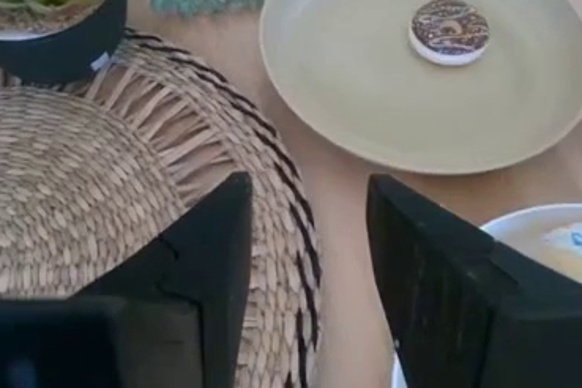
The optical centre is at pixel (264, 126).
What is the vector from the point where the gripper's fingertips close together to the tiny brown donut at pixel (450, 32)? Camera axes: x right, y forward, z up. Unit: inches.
(4.2, 8.2, 2.9)
